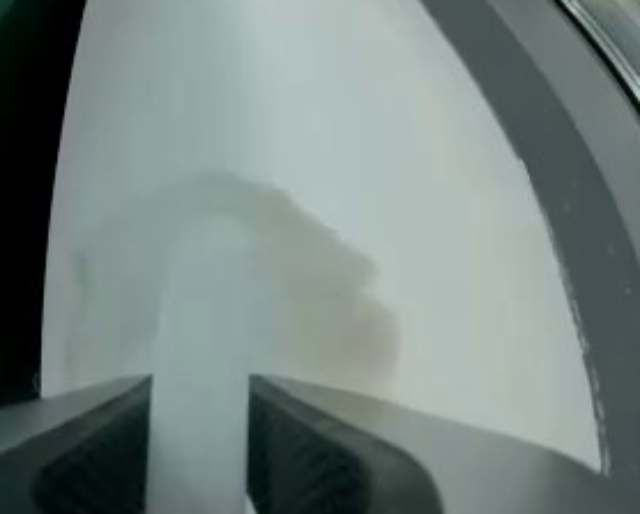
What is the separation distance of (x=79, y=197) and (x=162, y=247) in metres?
0.061

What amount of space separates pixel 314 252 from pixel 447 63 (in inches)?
6.71

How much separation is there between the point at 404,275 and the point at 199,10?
233 mm

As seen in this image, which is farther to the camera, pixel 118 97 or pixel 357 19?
pixel 357 19

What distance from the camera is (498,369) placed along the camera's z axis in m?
0.176

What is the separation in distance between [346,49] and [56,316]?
24.3 centimetres

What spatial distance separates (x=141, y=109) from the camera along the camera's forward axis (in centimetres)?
18.1

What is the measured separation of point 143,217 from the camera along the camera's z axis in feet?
0.537

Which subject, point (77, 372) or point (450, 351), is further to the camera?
point (450, 351)

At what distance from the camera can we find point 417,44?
0.228 meters

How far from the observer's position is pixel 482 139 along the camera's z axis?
211 millimetres

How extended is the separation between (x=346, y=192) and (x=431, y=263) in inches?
2.22

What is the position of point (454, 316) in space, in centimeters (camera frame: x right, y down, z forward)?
(6.7, 3.0, 17.9)

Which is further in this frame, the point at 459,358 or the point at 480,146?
the point at 480,146

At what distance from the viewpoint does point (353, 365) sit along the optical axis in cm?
17.0

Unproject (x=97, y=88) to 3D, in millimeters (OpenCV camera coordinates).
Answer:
(-143, -110, 179)

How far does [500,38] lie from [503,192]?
0.092m

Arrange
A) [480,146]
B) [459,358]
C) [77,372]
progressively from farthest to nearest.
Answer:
[480,146] > [459,358] > [77,372]

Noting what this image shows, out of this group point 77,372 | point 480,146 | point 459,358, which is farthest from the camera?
point 480,146

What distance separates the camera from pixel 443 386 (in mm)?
171

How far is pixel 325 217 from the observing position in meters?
0.176

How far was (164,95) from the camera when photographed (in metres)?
0.185

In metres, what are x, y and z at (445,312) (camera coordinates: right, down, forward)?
(0.062, 0.028, 0.179)
